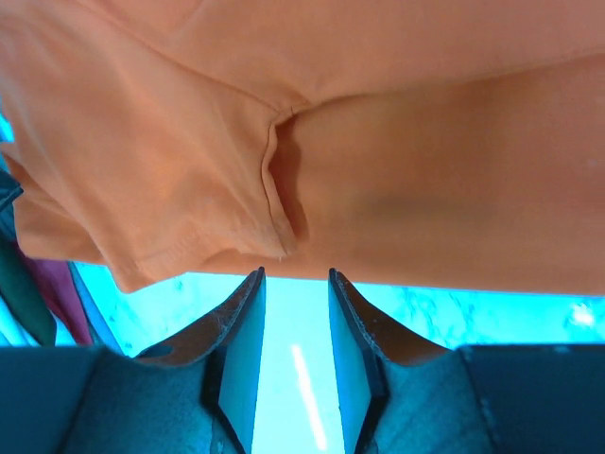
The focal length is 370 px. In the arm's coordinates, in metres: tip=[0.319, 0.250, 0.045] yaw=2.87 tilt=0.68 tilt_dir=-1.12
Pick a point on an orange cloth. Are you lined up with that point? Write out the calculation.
Orange cloth: pixel (414, 142)
Spot straight below the gripper: (328, 249)
Offset right in the picture ≈ 0.035 m
Offset up in the picture ≈ 0.053 m
Picture right, in the arm's axes = (cos(yaw), sin(yaw)) = (cos(2.87), sin(2.87)) = (-0.963, 0.268)
Picture up, in the arm's axes = (-sin(yaw), cos(yaw)) = (-0.268, -0.963)
Move = offset right × picture right + offset up × picture up = 0.035 × (-0.963, 0.268) + 0.053 × (-0.268, -0.963) = (-0.048, -0.042) m
Target = tip + move = (0.319, 0.250) + (-0.048, -0.042) = (0.271, 0.208) m
Distance to move = √((-0.048)² + (-0.042)²) = 0.064 m
Lined up (within 0.02 m)? 0.064 ≥ 0.02, so no
